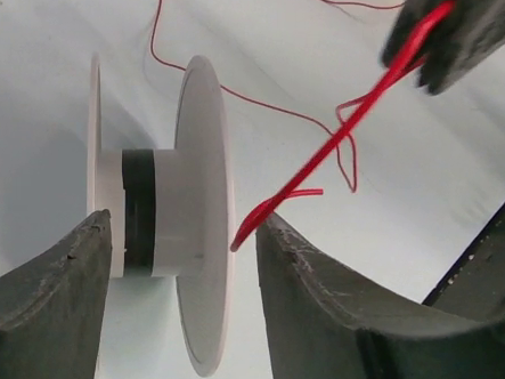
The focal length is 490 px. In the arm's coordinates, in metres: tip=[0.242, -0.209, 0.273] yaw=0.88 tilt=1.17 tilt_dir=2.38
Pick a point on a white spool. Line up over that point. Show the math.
White spool: at (163, 187)
Where the gripper would land: (150, 265)
Error right in the image ~ 0.006 m
Error up in the image ~ 0.043 m
Image right, in the arm's axes = (cos(yaw), sin(yaw)) = (cos(0.88), sin(0.88)) = (0.637, 0.771)
Image up, in the arm's axes = (-sin(yaw), cos(yaw)) = (-0.771, 0.637)
Move = error right * image right + error up * image up = 0.006 * (0.637, 0.771) + 0.043 * (-0.771, 0.637) = (-0.029, 0.032) m
Target = tip + move = (0.242, -0.209) + (-0.029, 0.032) = (0.213, -0.177) m
Distance to move = sqrt((-0.029)**2 + 0.032**2) = 0.043 m
Already lined up (within 0.02 m)? 0.043 >= 0.02, so no
